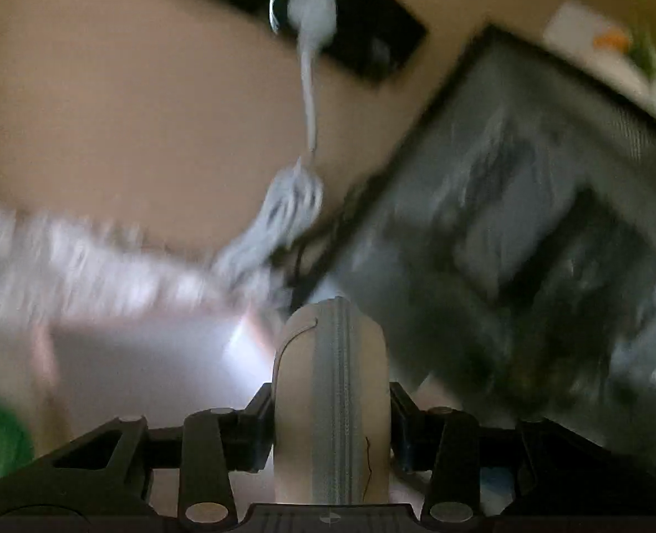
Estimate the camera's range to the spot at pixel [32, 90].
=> 8.9in.
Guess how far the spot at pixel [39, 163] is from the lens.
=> 10.5in.
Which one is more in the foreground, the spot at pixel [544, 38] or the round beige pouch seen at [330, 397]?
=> The round beige pouch seen at [330, 397].
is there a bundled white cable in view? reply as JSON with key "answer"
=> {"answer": "yes"}
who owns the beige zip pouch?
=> can't tell from the photo
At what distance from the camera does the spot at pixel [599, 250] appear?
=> 10.4in.
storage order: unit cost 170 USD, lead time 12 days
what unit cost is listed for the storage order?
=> 170 USD
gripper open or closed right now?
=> closed on a beige pouch
